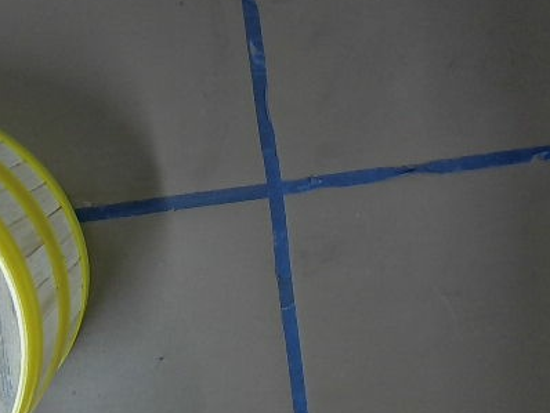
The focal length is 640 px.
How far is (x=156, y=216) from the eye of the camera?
0.426 metres

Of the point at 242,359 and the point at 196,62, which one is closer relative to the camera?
the point at 196,62

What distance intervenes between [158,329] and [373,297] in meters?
0.150

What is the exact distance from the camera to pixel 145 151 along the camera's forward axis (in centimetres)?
41.8

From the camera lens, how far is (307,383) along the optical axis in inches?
17.88

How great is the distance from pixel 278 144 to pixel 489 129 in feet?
0.454

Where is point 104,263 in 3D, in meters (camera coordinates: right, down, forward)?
(-0.115, 0.038, 0.429)

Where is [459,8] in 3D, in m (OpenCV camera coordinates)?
(0.116, -0.124, 0.414)

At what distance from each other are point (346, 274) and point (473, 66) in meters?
0.158

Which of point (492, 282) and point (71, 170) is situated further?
point (492, 282)

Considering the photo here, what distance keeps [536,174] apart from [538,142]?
2.1 cm

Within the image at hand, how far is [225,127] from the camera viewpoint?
418 mm

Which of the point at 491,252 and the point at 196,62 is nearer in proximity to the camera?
the point at 196,62

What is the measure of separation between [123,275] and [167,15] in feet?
0.566

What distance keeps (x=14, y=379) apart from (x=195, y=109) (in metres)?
0.196

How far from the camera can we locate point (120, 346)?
440mm

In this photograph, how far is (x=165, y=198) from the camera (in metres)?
0.424

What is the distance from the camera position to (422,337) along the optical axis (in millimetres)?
453

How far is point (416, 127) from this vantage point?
1.393ft

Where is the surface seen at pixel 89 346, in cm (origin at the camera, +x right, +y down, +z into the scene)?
(-12.9, 9.7, 43.9)

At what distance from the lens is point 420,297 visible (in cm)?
44.7
